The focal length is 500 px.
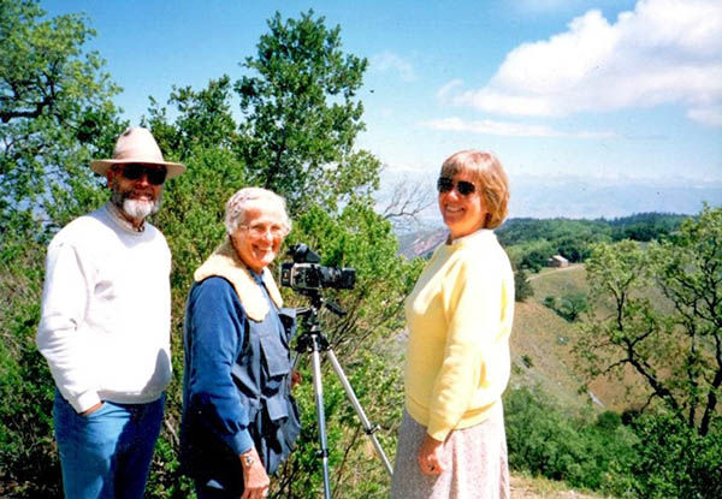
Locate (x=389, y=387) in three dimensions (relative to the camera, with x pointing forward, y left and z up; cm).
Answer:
(359, -20, -99)

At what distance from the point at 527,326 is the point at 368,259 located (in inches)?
2054

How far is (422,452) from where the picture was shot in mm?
1595

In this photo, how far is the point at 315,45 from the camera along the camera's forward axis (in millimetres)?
11805

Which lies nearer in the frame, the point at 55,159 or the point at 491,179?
the point at 491,179

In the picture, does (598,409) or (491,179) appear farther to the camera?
(598,409)

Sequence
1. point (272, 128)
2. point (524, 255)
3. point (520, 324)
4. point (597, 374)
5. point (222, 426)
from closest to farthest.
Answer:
point (222, 426) < point (272, 128) < point (597, 374) < point (520, 324) < point (524, 255)

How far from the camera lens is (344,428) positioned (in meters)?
3.36

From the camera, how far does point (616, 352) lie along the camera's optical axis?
51.2ft

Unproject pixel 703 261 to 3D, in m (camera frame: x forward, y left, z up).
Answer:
(13.88, -9.46, -0.33)

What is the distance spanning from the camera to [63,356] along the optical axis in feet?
5.23

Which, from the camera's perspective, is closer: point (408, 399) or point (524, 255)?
point (408, 399)

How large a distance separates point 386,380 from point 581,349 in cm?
1409

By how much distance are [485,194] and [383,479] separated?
9.62 feet

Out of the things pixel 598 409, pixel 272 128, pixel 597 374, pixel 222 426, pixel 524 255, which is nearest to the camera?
pixel 222 426

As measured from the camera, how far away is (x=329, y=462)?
8.43 ft

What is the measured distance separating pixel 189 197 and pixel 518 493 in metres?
6.14

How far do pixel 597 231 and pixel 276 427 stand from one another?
73.7 metres

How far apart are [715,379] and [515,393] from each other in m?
13.1

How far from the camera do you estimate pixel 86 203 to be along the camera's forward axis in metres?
3.98

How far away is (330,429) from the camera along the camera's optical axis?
2779 mm

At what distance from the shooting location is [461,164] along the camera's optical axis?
1699 millimetres

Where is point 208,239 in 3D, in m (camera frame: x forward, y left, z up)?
(3.33, 1.01, 0.06)
